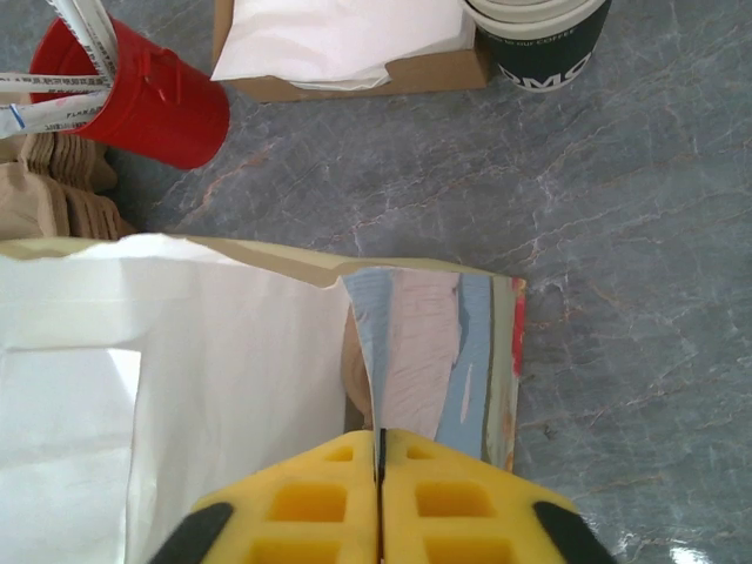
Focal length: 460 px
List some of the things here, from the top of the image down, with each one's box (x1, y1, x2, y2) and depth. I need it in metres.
cardboard box: [213, 0, 490, 102]; 0.310 m
paper cup: [463, 0, 612, 93]; 0.258 m
white napkin: [213, 0, 474, 90]; 0.329 m
red bucket: [31, 19, 229, 169]; 0.351 m

